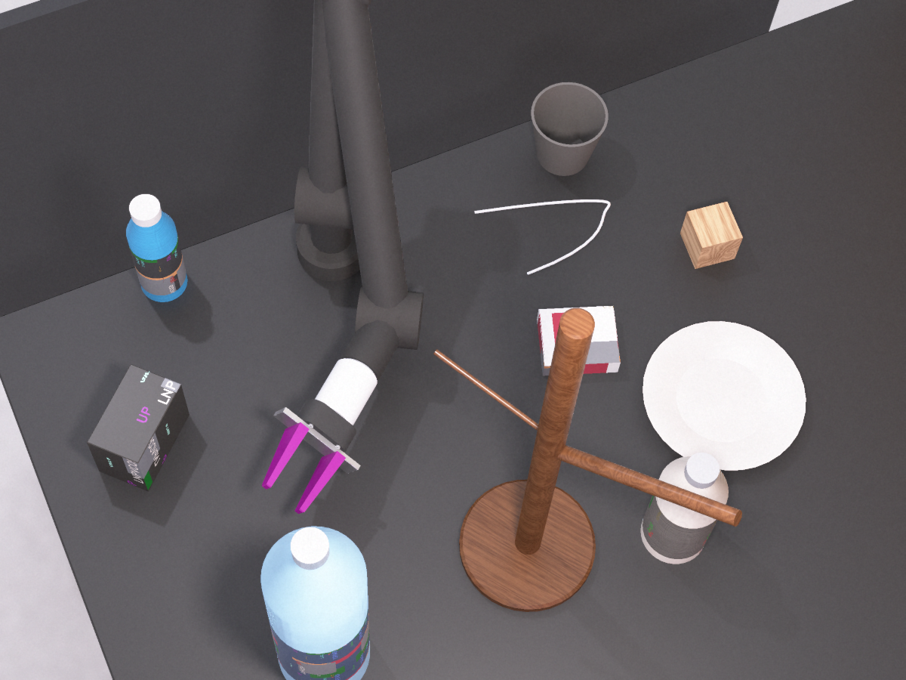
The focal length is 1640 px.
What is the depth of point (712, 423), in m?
1.684
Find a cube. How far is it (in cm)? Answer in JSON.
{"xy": [711, 235], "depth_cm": 173.4}
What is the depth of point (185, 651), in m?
1.564
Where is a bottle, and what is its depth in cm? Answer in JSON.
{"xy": [155, 250], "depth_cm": 163.2}
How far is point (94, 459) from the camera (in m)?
1.613
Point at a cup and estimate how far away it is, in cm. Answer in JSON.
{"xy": [567, 125], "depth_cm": 182.6}
